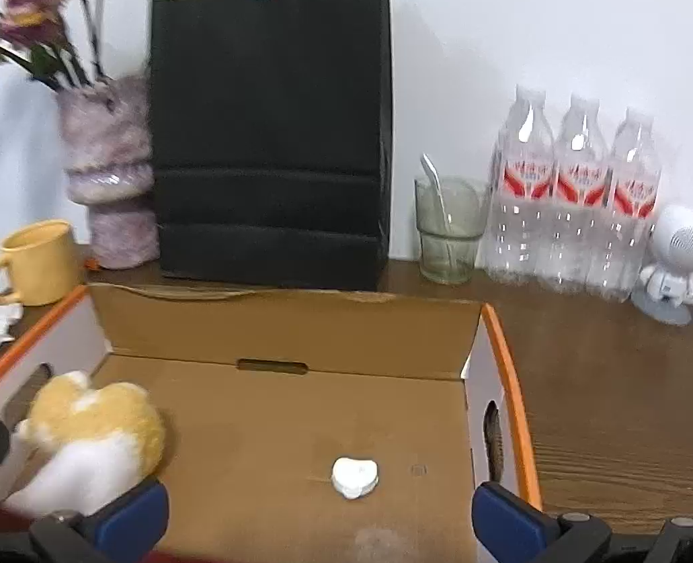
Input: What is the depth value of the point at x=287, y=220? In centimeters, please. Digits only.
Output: 51.9
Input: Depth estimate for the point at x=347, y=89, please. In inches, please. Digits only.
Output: 17.8
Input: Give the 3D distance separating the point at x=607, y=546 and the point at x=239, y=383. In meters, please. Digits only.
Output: 0.339
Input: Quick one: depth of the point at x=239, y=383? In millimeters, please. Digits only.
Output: 383
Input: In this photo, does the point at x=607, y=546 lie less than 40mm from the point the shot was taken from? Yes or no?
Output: No.
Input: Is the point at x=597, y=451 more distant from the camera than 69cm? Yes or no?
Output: No.
